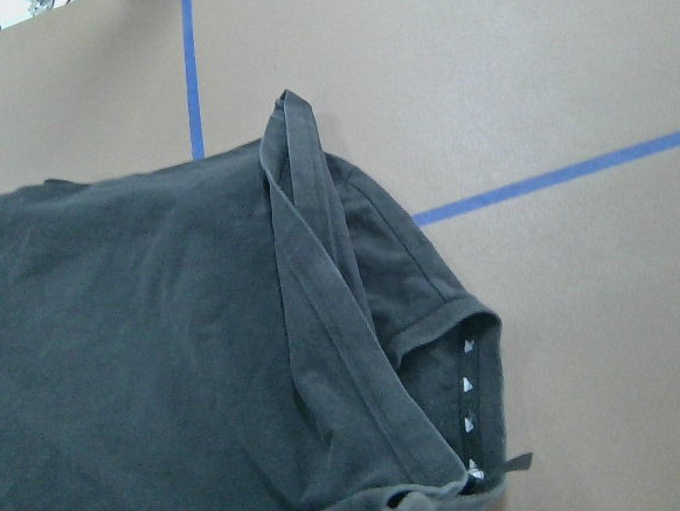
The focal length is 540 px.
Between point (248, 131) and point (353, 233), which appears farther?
point (248, 131)

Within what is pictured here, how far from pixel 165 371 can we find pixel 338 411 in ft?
0.38

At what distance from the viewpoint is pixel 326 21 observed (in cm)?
46.5

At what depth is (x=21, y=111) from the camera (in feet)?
1.67

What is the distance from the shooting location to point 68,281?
382 millimetres

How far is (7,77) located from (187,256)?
354 mm

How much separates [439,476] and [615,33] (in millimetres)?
324

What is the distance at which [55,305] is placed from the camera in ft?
1.23

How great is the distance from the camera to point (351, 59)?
1.424 ft

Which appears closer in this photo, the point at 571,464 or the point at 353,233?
the point at 571,464

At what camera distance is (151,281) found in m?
0.36

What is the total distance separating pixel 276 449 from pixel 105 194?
0.23 meters

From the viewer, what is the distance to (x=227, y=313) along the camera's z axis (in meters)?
0.33

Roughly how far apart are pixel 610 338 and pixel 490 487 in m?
0.10

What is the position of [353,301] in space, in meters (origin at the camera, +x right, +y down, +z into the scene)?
(0.008, 0.026, 0.301)

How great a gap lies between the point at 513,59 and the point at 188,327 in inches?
11.53

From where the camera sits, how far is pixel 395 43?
0.43 meters

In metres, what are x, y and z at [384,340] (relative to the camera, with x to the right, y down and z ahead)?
(0.025, 0.048, 0.303)

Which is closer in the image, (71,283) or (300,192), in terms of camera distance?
(300,192)

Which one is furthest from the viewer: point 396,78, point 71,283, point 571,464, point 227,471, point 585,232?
point 396,78

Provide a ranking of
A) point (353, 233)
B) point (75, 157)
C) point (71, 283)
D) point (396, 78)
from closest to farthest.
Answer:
point (353, 233) → point (71, 283) → point (396, 78) → point (75, 157)

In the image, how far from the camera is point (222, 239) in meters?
0.35

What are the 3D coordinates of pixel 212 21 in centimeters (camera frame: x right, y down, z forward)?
(-11.9, -21.7, 50.5)
